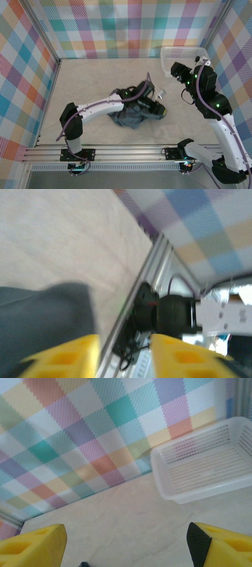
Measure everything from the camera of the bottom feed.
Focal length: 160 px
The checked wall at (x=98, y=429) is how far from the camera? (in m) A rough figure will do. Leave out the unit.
0.57

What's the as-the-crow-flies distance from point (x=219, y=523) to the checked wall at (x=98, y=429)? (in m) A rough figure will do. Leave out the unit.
0.50

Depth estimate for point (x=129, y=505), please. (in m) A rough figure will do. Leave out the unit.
0.63

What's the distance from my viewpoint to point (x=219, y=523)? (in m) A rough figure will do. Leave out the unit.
0.45

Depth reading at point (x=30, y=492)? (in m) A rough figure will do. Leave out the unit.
0.76

